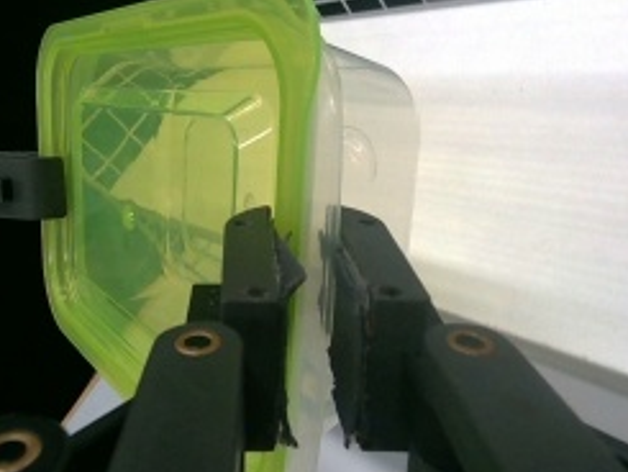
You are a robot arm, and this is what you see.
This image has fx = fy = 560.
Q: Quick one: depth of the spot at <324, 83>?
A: 9.5 centimetres
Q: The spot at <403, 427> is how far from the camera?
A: 7.7 centimetres
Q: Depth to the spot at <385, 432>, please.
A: 7.7 centimetres
